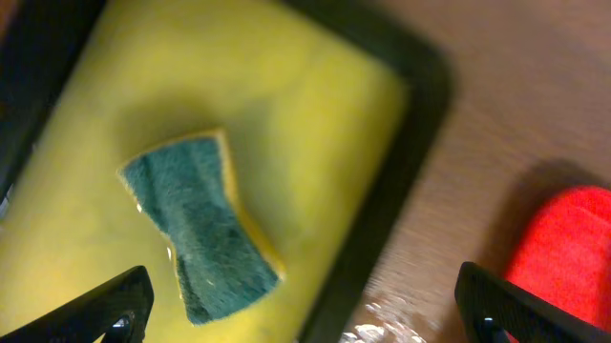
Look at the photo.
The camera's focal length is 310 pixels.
* **pixel x=451, y=155 z-depth:** 21.1 cm
* **camera-to-pixel x=296, y=175 distance:** 18.5 cm
* **pixel x=35, y=28 distance to camera:** 13.4 cm
* **range to pixel x=337, y=245:** 19.3 cm
* **pixel x=209, y=212 depth:** 15.3 cm
* **pixel x=567, y=131 distance from pixel x=427, y=55:** 14.1 cm
